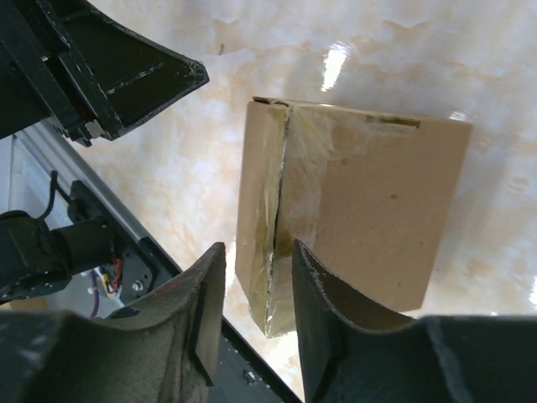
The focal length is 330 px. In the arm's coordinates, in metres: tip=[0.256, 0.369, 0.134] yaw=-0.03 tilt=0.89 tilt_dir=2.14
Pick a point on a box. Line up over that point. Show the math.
Box: at (355, 184)
Going straight down, the gripper lands at: (262, 247)
Offset right in the image ≈ 0.030 m
Offset up in the image ≈ 0.028 m
Image right, in the arm's axes = (cos(yaw), sin(yaw)) = (cos(-0.03), sin(-0.03)) = (1.000, -0.030)
Image up, in the arm's axes = (-sin(yaw), cos(yaw)) = (0.030, 1.000)
Move = offset right · image right + offset up · image up = 0.030 · (1.000, -0.030) + 0.028 · (0.030, 1.000) = (0.031, 0.027) m
Goal = tip + move = (0.256, 0.369) + (0.031, 0.027) = (0.287, 0.396) m
Distance to move = √(0.031² + 0.027²) = 0.041 m
Lined up already (within 0.02 m)? 0.041 ≥ 0.02, so no
